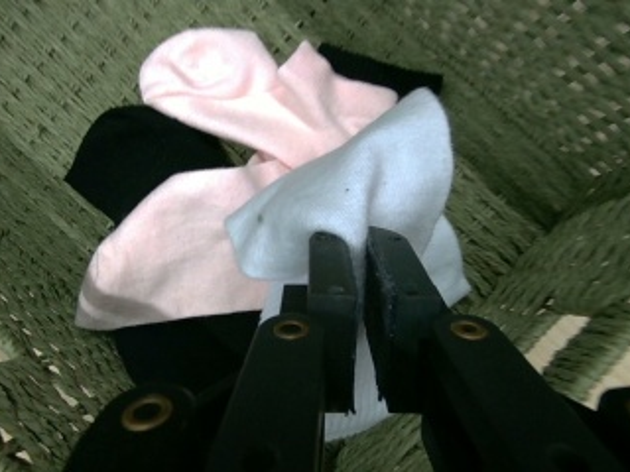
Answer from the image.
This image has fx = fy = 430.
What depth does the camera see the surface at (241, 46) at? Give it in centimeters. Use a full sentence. The camera sees the surface at (241, 46) at a depth of 24.1 centimeters.
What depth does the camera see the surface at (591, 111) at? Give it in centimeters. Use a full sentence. The camera sees the surface at (591, 111) at a depth of 19.5 centimeters.
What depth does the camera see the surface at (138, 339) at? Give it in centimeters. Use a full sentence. The camera sees the surface at (138, 339) at a depth of 23.0 centimeters.
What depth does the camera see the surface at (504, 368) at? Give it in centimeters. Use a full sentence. The camera sees the surface at (504, 368) at a depth of 6.1 centimeters.
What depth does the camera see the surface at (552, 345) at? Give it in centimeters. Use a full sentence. The camera sees the surface at (552, 345) at a depth of 24.3 centimeters.
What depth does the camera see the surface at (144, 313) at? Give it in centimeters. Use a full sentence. The camera sees the surface at (144, 313) at a depth of 22.6 centimeters.
